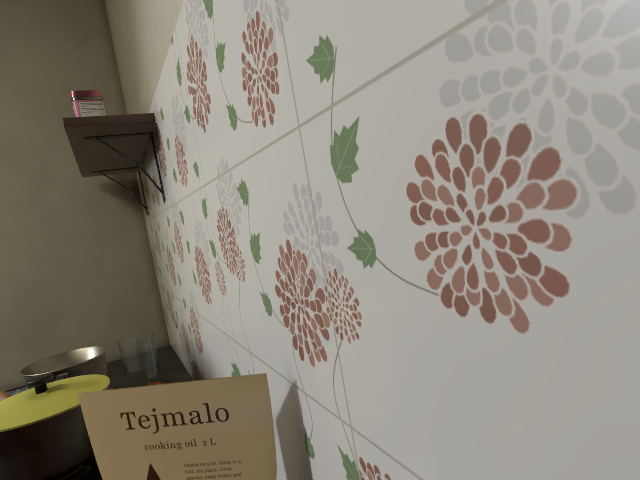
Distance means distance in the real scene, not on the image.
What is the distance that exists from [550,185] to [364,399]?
24.3 cm

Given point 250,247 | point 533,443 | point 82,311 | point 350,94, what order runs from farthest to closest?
point 82,311, point 250,247, point 350,94, point 533,443

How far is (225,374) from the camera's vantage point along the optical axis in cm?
87.7

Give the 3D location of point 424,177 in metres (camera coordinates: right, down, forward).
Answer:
(0.058, -0.035, 0.242)

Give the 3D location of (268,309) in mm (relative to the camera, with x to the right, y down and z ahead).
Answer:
(-64, 87, 542)

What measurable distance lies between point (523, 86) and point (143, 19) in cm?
109.9

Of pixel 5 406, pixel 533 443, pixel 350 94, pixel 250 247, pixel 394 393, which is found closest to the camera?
pixel 533 443

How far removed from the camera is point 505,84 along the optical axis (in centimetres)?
18.6

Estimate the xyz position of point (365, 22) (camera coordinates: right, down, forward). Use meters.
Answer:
(0.028, -0.132, 0.264)

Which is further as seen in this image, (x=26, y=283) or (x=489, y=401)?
(x=26, y=283)

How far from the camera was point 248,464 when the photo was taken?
504 mm

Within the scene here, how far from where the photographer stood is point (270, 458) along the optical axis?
50.0 cm

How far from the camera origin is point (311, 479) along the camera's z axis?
516 mm

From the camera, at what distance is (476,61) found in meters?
0.197

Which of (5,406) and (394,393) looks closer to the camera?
(394,393)

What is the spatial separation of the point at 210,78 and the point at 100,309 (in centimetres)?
148.4

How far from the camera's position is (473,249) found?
0.721ft

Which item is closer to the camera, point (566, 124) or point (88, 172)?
point (566, 124)

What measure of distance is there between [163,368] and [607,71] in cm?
164.4

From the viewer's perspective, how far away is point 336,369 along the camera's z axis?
15.54 inches

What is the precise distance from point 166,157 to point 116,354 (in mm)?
1113

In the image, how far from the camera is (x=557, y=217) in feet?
0.578

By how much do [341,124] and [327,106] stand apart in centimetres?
2.3
